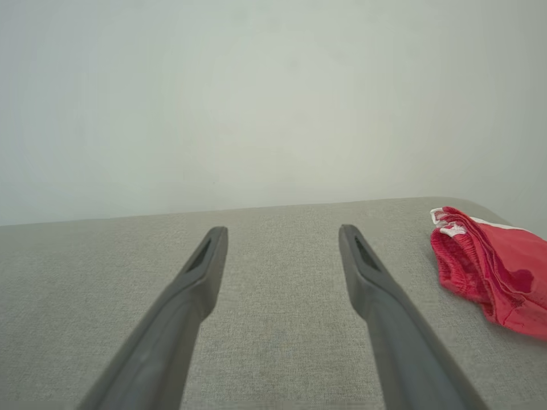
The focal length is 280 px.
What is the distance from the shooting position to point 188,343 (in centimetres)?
7.2

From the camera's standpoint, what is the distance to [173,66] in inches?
23.05

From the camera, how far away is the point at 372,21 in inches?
21.32

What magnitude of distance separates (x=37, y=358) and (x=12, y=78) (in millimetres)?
632

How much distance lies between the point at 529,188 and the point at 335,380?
2.488ft

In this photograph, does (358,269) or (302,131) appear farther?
(302,131)

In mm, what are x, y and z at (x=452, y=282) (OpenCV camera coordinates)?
(169, 73, 245)

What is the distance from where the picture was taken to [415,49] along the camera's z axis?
55.4 cm

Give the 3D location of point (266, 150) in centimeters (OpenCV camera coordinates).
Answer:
(-1.3, -12.1, 63.7)

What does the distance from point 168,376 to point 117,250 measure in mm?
378

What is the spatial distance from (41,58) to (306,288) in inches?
27.46

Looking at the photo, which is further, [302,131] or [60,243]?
[302,131]

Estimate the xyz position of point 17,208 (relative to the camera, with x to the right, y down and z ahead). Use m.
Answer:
(-0.630, 0.010, 0.711)

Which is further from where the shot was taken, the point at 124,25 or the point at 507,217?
the point at 507,217

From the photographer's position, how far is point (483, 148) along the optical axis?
0.612m

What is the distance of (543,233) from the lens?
678mm

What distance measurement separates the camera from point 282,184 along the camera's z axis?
664mm

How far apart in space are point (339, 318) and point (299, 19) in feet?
1.796

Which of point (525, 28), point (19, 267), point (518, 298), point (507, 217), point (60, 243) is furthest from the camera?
point (507, 217)

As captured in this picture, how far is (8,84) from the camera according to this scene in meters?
0.608

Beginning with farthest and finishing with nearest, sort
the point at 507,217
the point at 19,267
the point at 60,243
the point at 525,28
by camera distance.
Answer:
1. the point at 507,217
2. the point at 525,28
3. the point at 60,243
4. the point at 19,267

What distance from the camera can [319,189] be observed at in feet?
2.182

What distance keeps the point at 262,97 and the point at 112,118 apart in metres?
0.324
